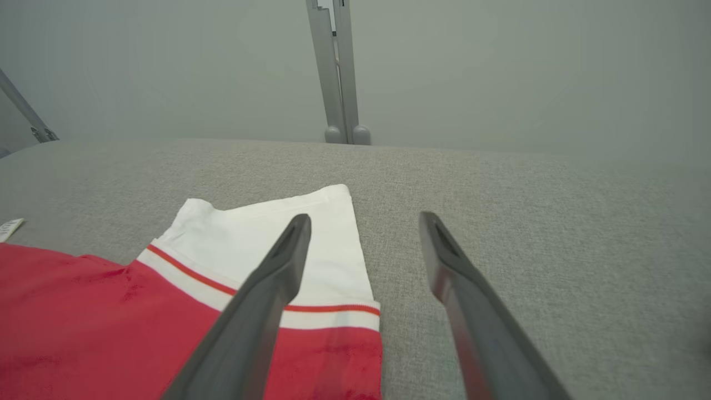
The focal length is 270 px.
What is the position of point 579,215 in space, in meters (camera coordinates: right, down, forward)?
(0.171, 0.014, 0.207)

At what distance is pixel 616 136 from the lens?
497 millimetres

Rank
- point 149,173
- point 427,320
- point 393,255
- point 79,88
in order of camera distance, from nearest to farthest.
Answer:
point 427,320, point 393,255, point 149,173, point 79,88

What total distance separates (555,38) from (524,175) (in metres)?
0.332

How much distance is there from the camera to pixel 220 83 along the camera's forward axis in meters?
0.610

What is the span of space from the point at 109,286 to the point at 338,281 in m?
0.154

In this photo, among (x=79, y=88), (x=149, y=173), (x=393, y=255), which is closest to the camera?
(x=393, y=255)

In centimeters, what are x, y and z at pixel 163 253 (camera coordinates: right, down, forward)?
(-13.3, 3.9, 18.5)

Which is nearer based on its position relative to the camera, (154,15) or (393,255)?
(393,255)

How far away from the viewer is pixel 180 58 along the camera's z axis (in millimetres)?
589

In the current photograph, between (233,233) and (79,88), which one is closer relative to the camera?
(233,233)

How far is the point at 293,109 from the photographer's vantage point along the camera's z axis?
0.620 metres

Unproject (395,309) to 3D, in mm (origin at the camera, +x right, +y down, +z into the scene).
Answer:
(22, 65, 158)

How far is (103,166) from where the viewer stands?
32.4cm

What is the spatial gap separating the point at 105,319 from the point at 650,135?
783mm

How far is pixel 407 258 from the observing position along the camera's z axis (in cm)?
18.4

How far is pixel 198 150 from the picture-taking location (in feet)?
1.133

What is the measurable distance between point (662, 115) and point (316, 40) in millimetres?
633

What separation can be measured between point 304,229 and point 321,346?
0.075 metres

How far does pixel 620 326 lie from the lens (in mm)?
141

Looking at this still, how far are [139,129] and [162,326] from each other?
83.2 cm

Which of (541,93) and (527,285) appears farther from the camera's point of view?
(541,93)

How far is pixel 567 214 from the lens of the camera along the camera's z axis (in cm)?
20.7
